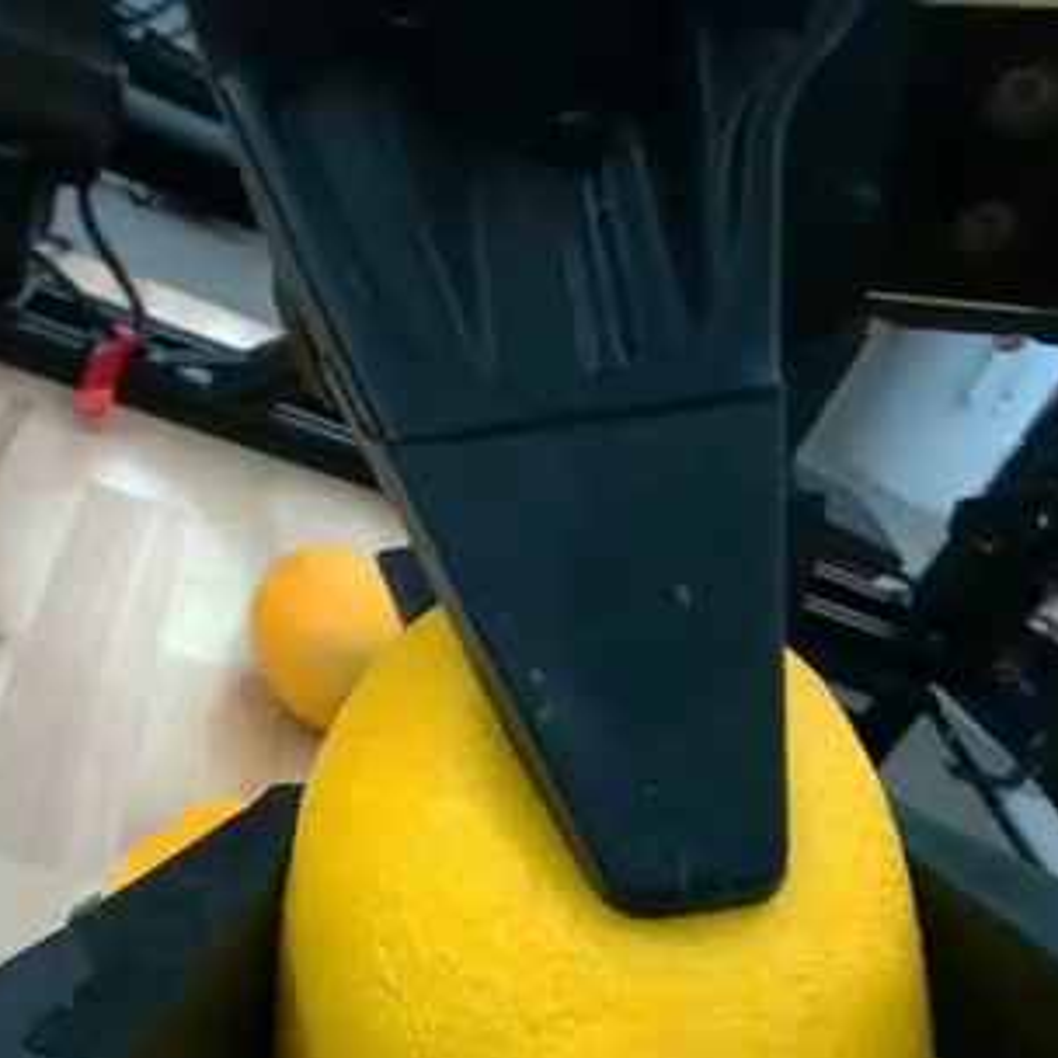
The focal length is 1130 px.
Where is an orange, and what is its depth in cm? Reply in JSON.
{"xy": [318, 621], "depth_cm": 38.4}
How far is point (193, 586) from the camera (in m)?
0.448
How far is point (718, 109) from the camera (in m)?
0.082
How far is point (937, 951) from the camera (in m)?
0.083
